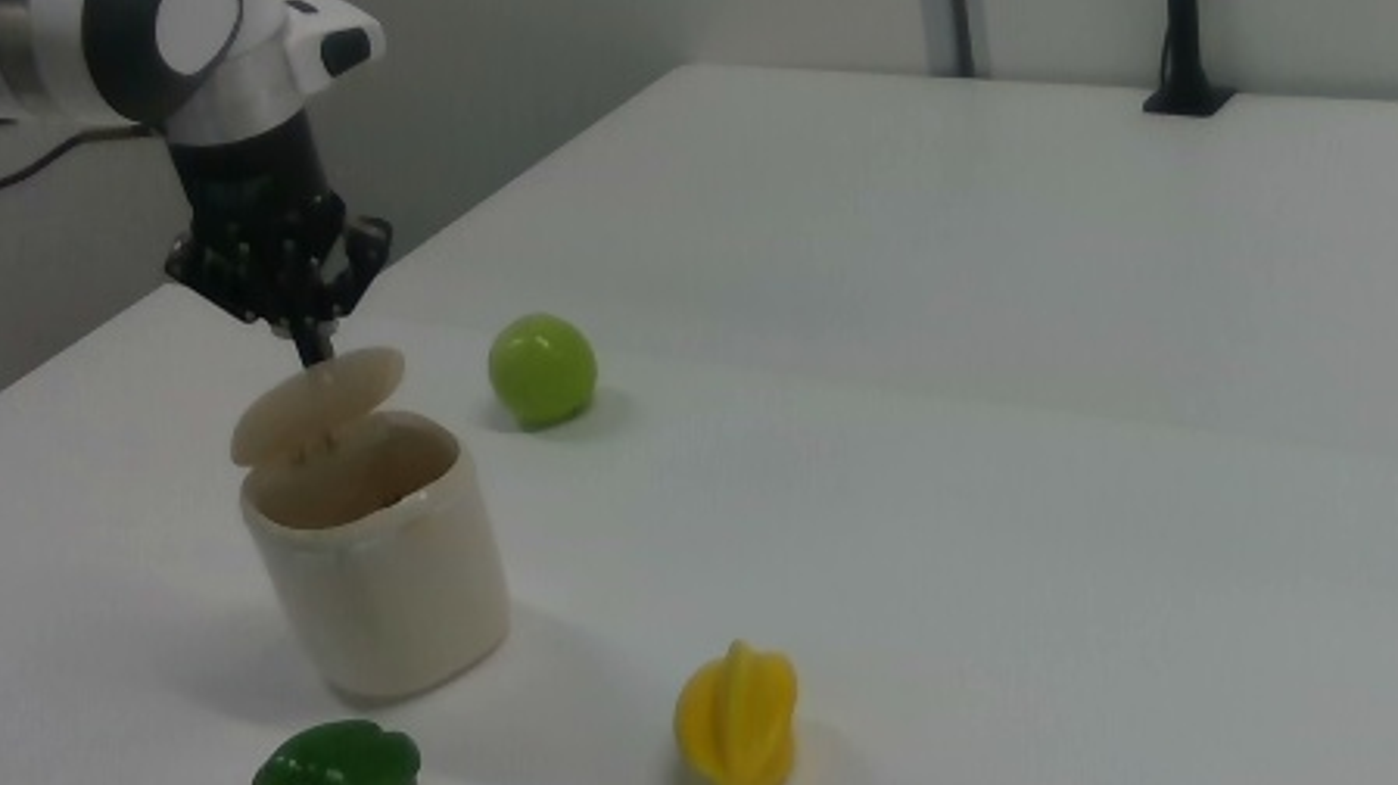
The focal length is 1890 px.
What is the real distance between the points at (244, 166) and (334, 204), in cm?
7.4
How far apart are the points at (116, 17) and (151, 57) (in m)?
0.024
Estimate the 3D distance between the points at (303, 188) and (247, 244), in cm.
5.3
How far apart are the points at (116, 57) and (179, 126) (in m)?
0.130
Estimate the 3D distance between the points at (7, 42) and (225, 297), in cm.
26.1
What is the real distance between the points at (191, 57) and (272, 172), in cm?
13.4
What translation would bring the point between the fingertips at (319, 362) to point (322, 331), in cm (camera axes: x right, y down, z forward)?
1.0, -1.7, -2.5
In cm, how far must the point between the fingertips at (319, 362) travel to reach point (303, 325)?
3.5
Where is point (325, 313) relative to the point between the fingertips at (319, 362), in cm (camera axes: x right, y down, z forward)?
1.5, -2.7, -3.4
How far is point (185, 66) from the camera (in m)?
0.892
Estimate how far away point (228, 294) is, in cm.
110.0
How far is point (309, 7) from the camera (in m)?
1.038
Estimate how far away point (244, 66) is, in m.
0.976
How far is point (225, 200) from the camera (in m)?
1.028
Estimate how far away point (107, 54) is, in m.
0.858
